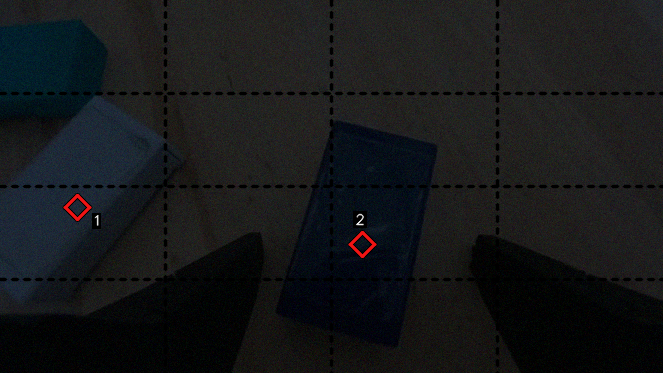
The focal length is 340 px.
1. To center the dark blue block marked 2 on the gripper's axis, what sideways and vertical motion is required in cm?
0.3 centimeters to the left, 0.8 centimeters up.
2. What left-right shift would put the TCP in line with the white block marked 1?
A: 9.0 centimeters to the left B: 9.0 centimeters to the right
A
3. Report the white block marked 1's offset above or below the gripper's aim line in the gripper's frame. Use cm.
1.4 centimeters up.
